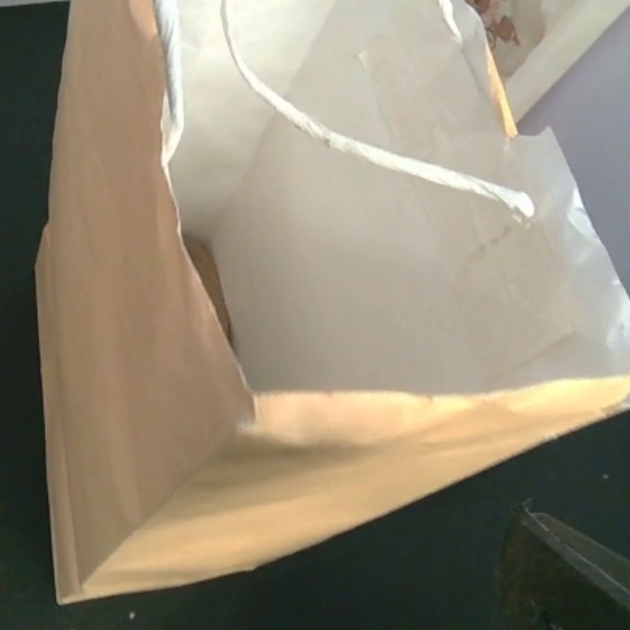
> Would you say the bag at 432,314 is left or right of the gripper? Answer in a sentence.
It's right for the bag at 432,314.
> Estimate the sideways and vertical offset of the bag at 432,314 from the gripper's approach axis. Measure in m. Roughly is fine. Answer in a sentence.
It's 0.07 m right and 0.02 m down in the gripper's frame.
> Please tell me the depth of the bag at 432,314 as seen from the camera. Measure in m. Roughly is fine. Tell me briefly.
Depth: 0.23 m.
